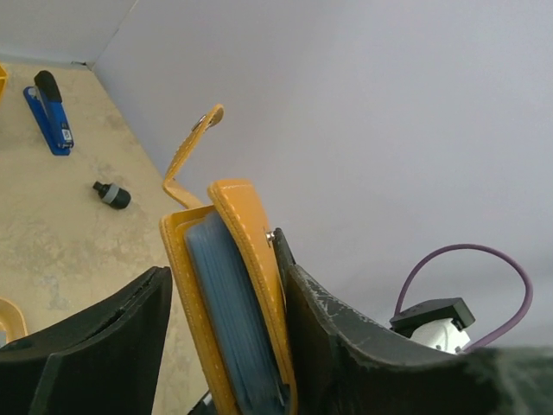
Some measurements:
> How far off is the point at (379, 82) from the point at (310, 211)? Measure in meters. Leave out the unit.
0.257
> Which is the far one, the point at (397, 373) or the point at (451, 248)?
point at (451, 248)
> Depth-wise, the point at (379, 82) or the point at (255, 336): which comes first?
point at (255, 336)
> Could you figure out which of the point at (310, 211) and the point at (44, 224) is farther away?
point at (310, 211)
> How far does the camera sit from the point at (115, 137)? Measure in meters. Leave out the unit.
0.770
